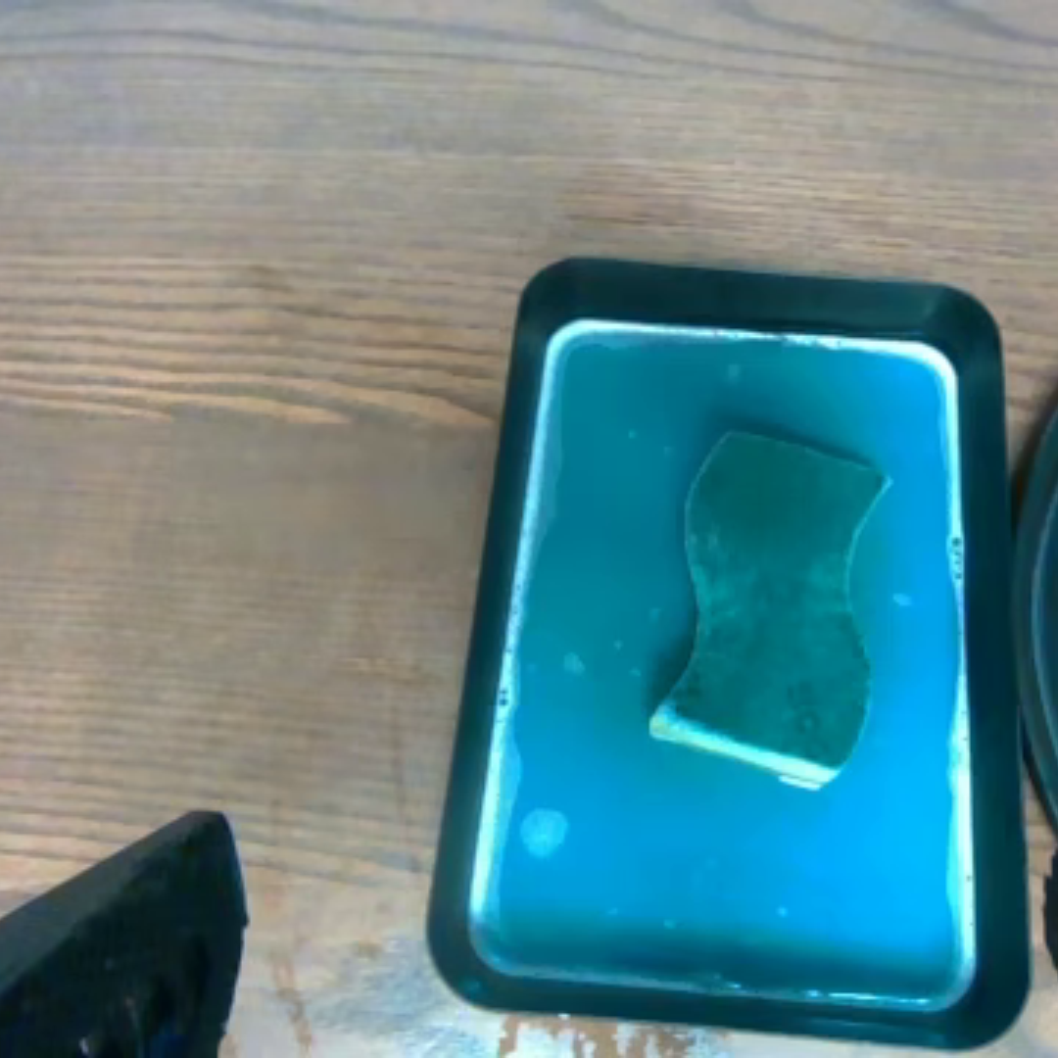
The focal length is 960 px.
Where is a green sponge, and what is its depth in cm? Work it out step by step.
Location: (768, 700)
Opposite edges: (750, 764), (802, 447)
Apparent span = sqrt((802 - 750)^2 + (764 - 447)^2) = 321 px
Physical span ≈ 11.7 cm
Depth = focal length * physical span / apparent span = 960 * 11.7 / 321 = 35.0 cm
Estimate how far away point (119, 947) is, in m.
0.075
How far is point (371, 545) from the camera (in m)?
0.377
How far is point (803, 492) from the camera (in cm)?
35.3
